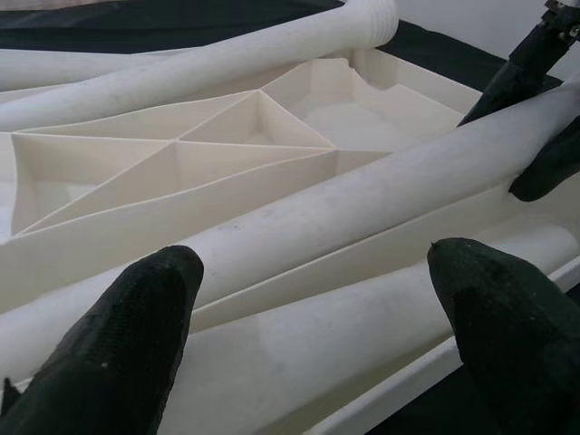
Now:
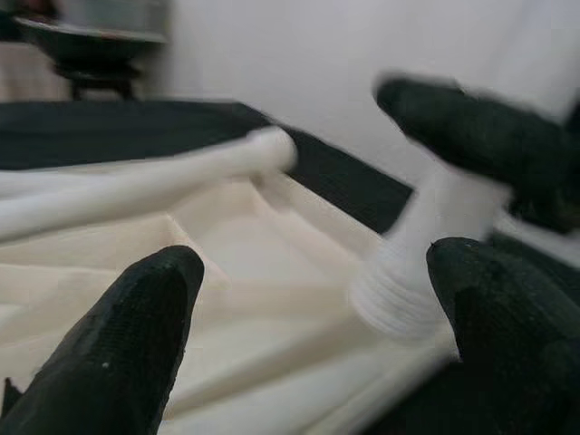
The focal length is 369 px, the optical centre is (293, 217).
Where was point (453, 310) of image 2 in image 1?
on the gripper
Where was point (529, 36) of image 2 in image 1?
out of view
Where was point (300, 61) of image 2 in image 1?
out of view
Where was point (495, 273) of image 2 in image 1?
on the gripper
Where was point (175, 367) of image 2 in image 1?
on the gripper
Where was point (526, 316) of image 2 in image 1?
on the gripper
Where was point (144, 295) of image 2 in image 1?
on the gripper
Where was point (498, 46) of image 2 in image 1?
out of view
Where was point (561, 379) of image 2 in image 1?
on the gripper
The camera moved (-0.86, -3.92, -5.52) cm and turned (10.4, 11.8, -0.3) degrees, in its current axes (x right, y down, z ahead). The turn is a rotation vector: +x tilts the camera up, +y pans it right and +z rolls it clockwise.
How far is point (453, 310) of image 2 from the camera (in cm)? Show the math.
In image 1: it moves with the camera, so can't triangulate
Estimated depth: about 8.4 cm
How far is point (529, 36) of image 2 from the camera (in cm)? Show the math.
In image 1: out of view, so can't triangulate
Estimated depth: about 46.3 cm
